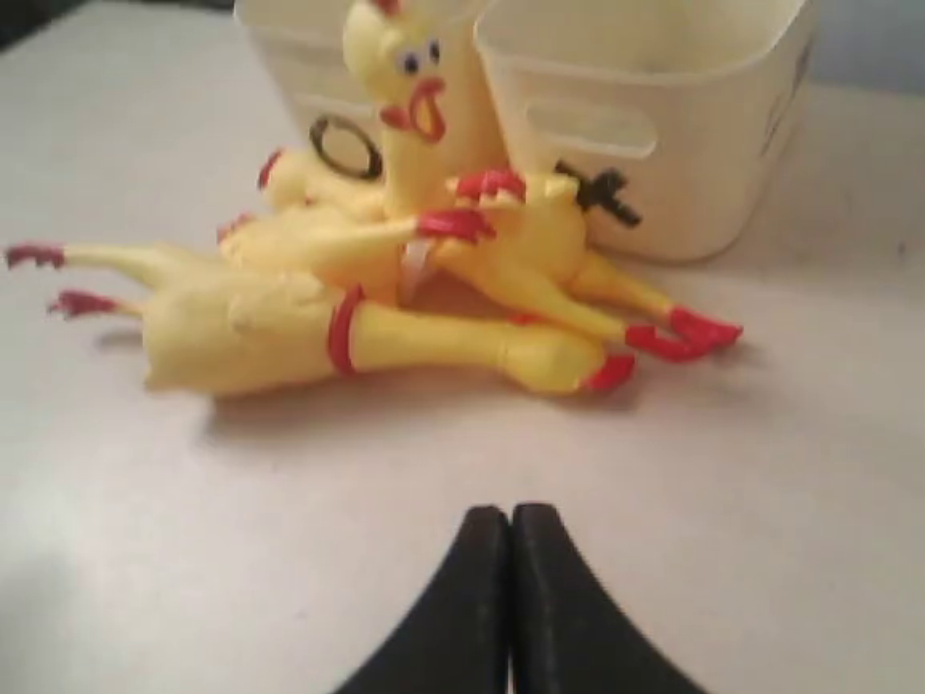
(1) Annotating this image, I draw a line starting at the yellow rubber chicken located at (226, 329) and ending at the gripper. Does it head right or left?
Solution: right
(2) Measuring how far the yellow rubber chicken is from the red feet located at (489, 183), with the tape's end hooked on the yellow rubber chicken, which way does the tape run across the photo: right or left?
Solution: right
